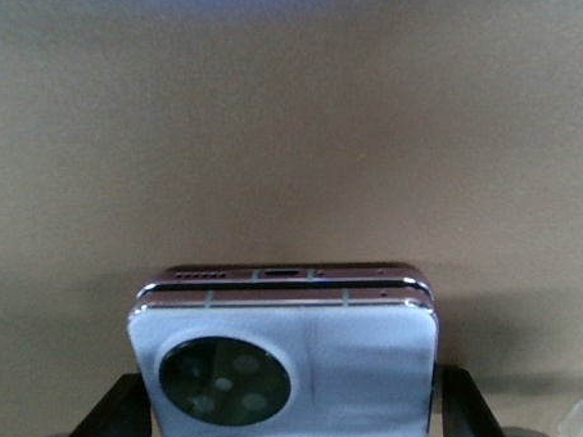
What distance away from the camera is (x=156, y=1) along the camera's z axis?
9.4 centimetres

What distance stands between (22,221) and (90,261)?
1.8 cm

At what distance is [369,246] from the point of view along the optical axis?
0.119 meters

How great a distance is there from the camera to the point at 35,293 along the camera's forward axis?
5.34 inches

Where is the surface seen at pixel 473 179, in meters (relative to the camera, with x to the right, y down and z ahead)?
(0.040, -0.009, 0.107)

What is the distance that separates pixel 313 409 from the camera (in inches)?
5.22

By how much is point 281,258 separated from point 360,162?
3.2cm

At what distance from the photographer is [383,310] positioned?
0.114 metres

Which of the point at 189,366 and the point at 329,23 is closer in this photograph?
the point at 329,23

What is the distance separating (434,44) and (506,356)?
0.088m

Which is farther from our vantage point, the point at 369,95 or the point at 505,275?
the point at 505,275

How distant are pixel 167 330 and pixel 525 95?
9.6cm

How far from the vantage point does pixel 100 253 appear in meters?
0.127

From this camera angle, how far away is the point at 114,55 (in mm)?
100

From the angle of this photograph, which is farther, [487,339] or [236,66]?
[487,339]

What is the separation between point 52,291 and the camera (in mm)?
135

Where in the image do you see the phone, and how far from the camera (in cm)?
(302, 365), 12.5 cm

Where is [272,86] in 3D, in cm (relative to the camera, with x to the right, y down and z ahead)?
(-0.4, -2.7, 10.1)
